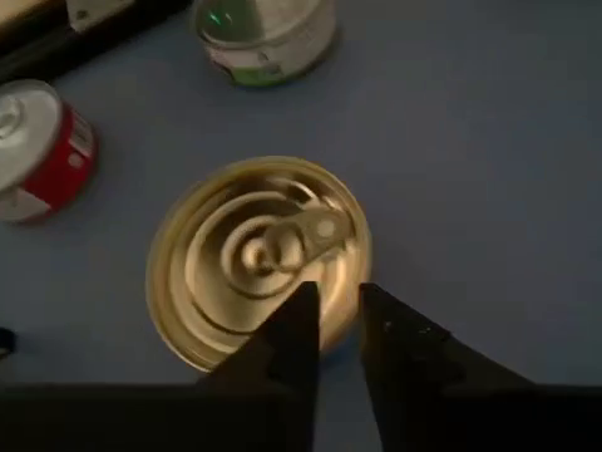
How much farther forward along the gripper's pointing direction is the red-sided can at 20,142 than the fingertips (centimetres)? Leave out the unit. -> 13.3
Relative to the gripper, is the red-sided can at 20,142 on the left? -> Yes
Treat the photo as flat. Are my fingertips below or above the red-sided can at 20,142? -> Below
